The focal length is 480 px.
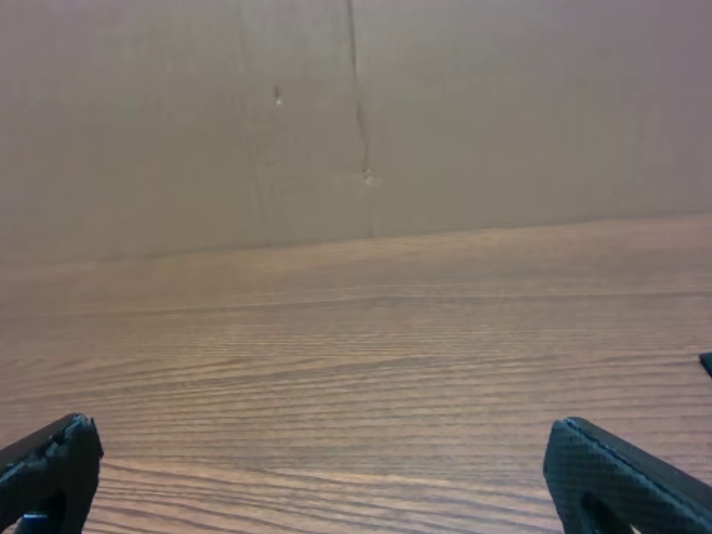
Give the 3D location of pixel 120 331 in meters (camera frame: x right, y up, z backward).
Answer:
(-0.263, -0.072, -0.519)

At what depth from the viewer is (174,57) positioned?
22.85 inches

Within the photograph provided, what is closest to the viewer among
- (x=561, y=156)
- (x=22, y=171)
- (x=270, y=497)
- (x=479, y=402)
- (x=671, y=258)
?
(x=270, y=497)

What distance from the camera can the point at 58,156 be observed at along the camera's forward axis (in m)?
0.663

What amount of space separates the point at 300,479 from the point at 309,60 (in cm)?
45.9

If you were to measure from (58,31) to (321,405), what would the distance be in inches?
22.83

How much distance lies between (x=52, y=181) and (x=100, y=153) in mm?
102

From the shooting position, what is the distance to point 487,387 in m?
0.366

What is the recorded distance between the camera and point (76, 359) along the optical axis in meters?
0.478

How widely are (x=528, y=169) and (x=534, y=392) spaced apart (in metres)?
0.320

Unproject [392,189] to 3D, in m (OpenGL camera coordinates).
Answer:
(0.045, 0.100, -0.621)

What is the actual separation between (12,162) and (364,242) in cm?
54.0

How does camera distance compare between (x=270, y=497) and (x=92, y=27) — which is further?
(x=92, y=27)

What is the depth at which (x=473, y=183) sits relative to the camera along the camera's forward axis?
603mm

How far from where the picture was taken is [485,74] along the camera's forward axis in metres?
0.547

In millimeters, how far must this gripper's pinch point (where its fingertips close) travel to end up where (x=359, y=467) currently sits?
240

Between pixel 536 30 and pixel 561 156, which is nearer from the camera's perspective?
pixel 536 30

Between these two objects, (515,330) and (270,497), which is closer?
(270,497)

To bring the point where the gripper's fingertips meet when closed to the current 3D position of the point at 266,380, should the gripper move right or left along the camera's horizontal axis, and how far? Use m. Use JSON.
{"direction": "left", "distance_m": 0.070}

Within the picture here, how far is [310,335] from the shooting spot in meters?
0.458

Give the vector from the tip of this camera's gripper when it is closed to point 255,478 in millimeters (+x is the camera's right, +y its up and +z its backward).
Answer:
(-60, -107, -222)

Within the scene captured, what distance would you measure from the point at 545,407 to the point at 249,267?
0.400m

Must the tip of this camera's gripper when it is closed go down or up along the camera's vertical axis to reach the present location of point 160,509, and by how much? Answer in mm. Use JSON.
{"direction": "down", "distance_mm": 123}

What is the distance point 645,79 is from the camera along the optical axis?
0.530 m

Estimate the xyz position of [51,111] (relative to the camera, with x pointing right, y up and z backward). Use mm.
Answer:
(-423, 215, -634)

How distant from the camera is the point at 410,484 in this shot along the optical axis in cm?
29.8

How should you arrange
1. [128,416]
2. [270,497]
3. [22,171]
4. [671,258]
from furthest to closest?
[22,171]
[671,258]
[128,416]
[270,497]
